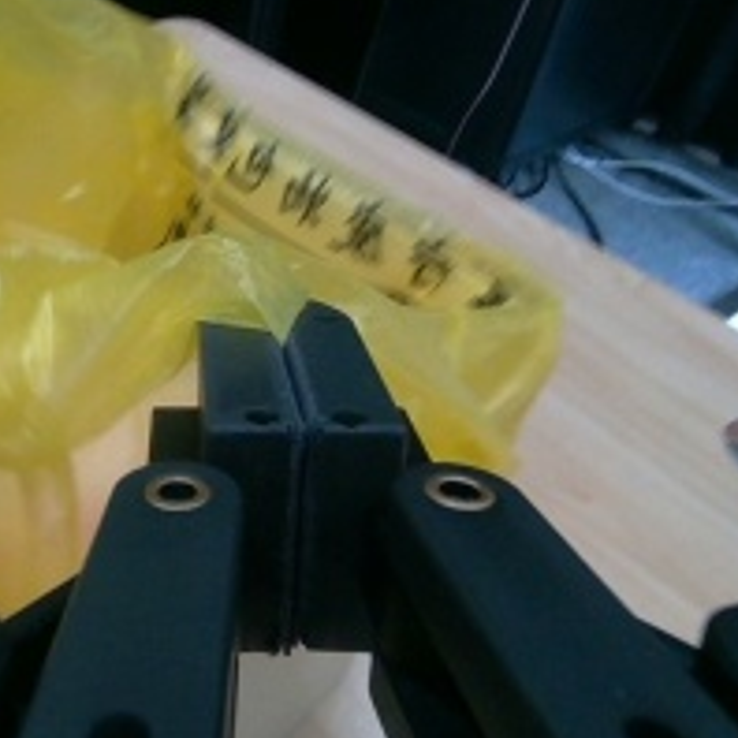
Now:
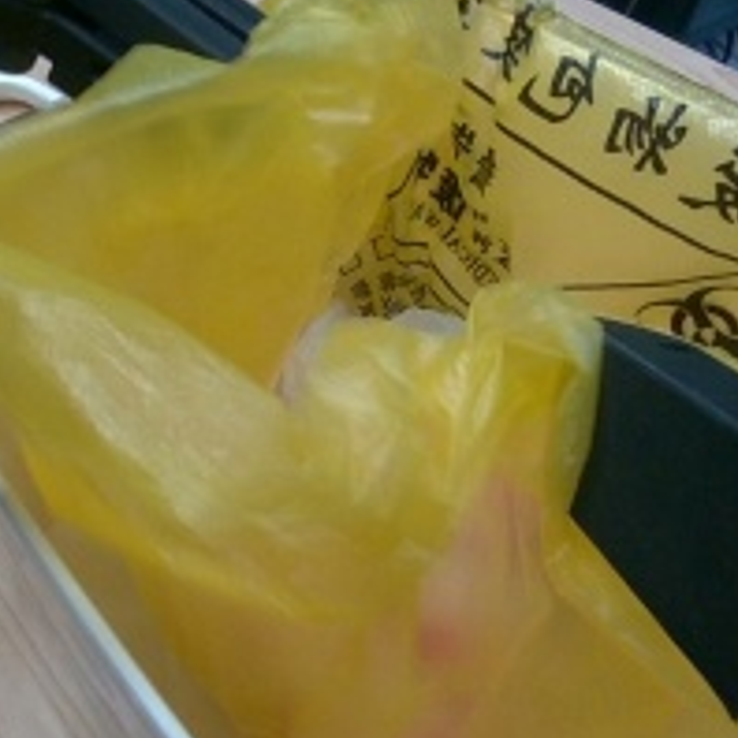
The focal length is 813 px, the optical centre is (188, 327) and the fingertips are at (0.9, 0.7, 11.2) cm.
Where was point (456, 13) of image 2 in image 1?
[174, 112]
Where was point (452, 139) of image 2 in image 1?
[186, 206]
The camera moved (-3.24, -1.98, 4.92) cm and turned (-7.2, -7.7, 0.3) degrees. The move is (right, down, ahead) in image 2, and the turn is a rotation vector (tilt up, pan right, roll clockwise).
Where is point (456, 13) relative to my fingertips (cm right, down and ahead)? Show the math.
Same point in image 1: (174, 112)
Lens distortion: small
Without the rotation = (174, 112) rotated by (7.2, 7.7, -0.3) degrees = (284, -4)
Parallax in x = 284 − 456 = -172 px
Pixels from centre = 284 − 188 = 96 px
Depth = (focal length × move right − pixels from centre × move ahead) / parallax = (813 × (-3.24) − 96 × 4.92) / (-172) = (-2634.12 − 472.32) / (-172) = -3106.44 / (-172) = 18.1 cm
Right of the camera = (x − centre x) × depth / focal length = (456 − 188) × 18.1 / 813 = 6.0 cm
Down from the camera = (y − centre y) × depth / focal length = (13 − 327) × 18.1 / 813 = -7.0 cm
Offset = (right, down, depth) − fingertips = (6.0, -7.0, 18.1) − (0.9, 0.7, 11.2) = (5.1, -7.7, 6.9) cm
Between the fingers? no
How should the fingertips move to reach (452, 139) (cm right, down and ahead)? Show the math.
Same point in image 1: (186, 206)
Lens distortion: small
Without the rotation = (186, 206) rotated by (7.2, 7.7, -0.3) degrees = (297, 97)
Parallax in x = 297 − 452 = -155 px
Pixels from centre = 297 − 188 = 109 px
Depth = (focal length × move right − pixels from centre × move ahead) / parallax = (813 × (-3.24) − 109 × 4.92) / (-155) = (-2634.12 − 536.28) / (-155) = -3170.4 / (-155) = 20.5 cm
Right of the camera = (x − centre x) × depth / focal length = (452 − 188) × 20.5 / 813 = 6.7 cm
Down from the camera = (y − centre y) × depth / focal length = (139 − 327) × 20.5 / 813 = -4.7 cm
Offset = (right, down, depth) − fingertips = (6.7, -4.7, 20.5) − (0.9, 0.7, 11.2) = (5.8, -5.4, 9.3) cm
Between the fingers? no
